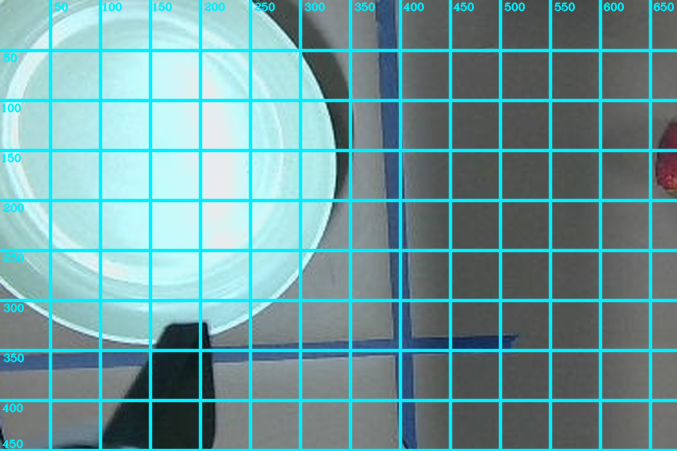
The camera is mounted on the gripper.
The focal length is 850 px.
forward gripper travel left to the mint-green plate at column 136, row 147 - 10.7 inches
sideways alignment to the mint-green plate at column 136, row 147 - Left: 6.1 inches
